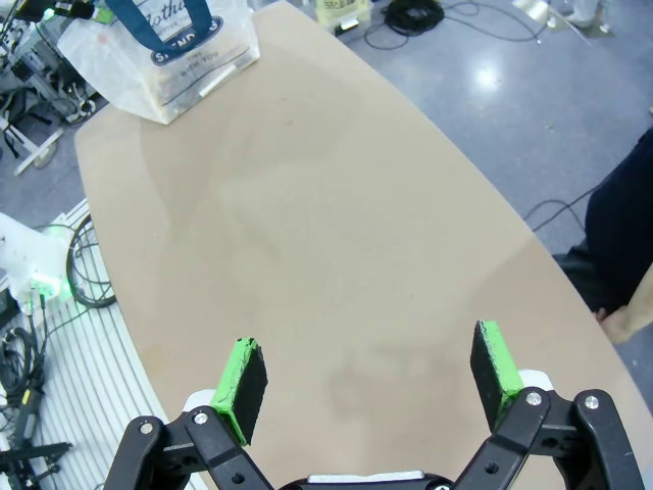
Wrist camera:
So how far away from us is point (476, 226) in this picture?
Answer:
Looking through the camera, point (476, 226) is about 17.8 in away.
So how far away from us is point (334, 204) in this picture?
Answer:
Looking through the camera, point (334, 204) is about 19.3 in away.
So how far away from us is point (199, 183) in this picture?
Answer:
Looking through the camera, point (199, 183) is about 21.2 in away.
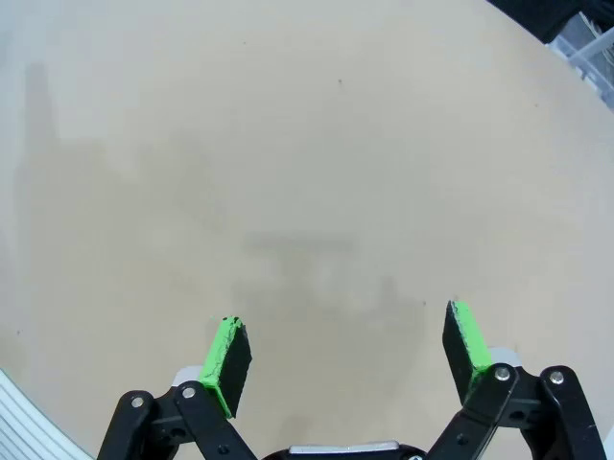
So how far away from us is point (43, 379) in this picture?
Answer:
Looking through the camera, point (43, 379) is about 10.1 in away.
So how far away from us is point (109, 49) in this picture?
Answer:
Looking through the camera, point (109, 49) is about 12.6 in away.
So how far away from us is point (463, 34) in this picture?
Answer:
Looking through the camera, point (463, 34) is about 11.9 in away.
